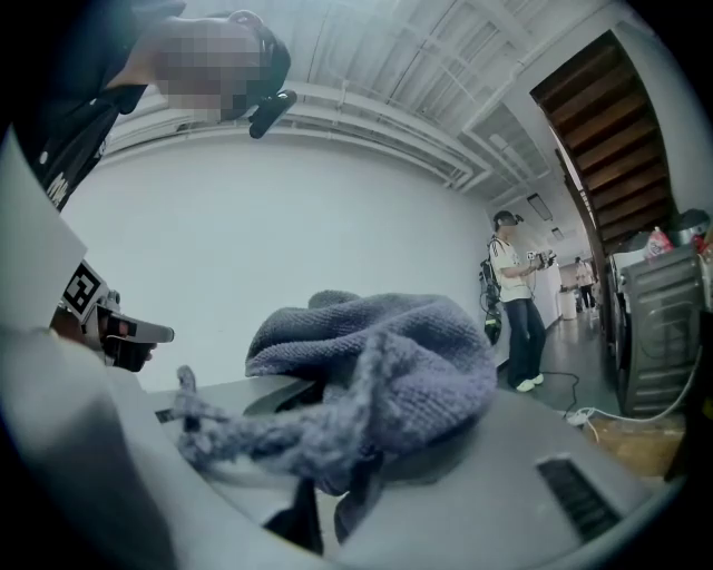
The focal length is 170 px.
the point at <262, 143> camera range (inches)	41.0
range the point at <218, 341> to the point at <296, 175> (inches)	47.4
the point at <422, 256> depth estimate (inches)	52.4
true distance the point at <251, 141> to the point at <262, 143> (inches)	4.0
